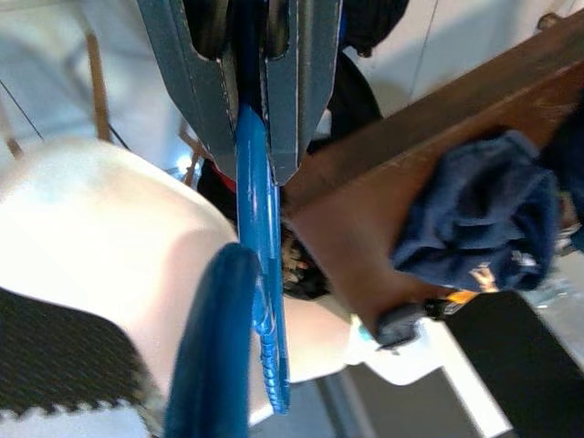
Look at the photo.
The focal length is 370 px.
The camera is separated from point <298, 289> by 81.9 centimetres.
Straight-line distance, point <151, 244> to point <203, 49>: 78.4 centimetres.
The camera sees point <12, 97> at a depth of 83.4 centimetres.
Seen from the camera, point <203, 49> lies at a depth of 6.4 centimetres.
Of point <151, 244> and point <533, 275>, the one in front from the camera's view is point <533, 275>.
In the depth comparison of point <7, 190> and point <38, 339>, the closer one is point <7, 190>.
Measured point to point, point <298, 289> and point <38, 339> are 61.9 centimetres apart.
